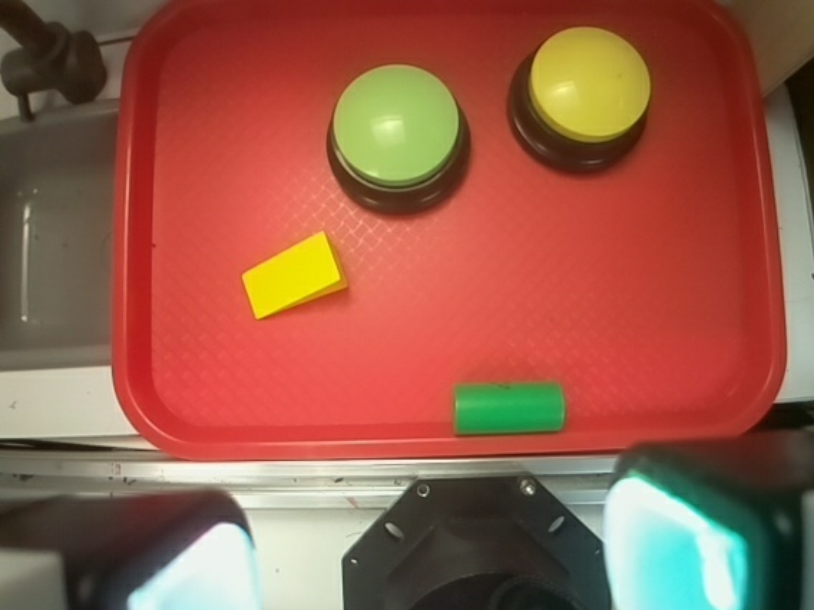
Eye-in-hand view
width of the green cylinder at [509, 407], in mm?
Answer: Approximately 29 mm.
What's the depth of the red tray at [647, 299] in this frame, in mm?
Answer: Approximately 296 mm.
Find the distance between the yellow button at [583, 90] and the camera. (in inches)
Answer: Approximately 10.3 in.
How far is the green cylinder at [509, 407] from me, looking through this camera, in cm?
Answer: Approximately 26.7 cm.
